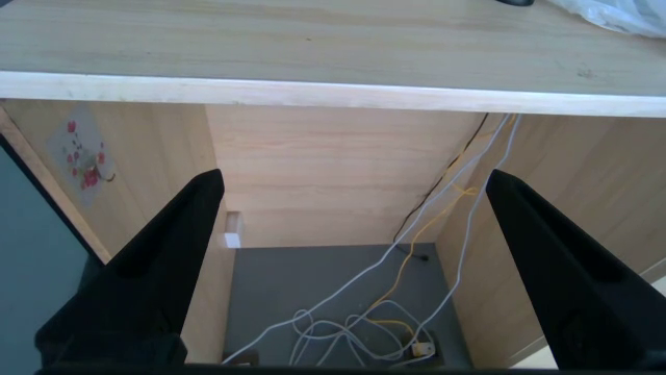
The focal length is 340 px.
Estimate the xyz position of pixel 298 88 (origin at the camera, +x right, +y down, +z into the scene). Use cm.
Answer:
(-2.6, -7.2, 22.6)

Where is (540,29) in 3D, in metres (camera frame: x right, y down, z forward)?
(0.208, -0.174, 0.355)

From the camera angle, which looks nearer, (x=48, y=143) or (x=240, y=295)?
(x=48, y=143)

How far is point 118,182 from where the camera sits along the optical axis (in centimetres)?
42.1

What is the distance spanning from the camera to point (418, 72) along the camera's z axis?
0.253m

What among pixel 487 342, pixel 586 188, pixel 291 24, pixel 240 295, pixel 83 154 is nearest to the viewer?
pixel 291 24

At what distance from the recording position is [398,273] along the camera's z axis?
1.266 metres

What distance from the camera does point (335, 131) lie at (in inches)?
36.30

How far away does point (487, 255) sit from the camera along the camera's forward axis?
3.381 ft

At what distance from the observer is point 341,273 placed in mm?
1248

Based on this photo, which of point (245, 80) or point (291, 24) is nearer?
point (245, 80)

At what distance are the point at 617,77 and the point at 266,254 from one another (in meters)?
1.139

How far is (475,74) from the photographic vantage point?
26.2cm

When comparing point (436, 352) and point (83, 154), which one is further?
point (436, 352)

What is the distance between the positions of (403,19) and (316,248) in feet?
3.405

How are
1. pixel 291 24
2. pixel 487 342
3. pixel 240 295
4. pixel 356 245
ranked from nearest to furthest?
1. pixel 291 24
2. pixel 487 342
3. pixel 240 295
4. pixel 356 245

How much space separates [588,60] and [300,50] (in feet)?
0.839

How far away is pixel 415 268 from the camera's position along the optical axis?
4.215ft

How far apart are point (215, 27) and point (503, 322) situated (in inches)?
39.78

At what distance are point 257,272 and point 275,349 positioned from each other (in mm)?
270

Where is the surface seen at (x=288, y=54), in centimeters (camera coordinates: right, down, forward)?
(-3.6, -10.6, 25.3)

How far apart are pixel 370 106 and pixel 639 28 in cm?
32.4

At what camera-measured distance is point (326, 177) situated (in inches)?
41.05
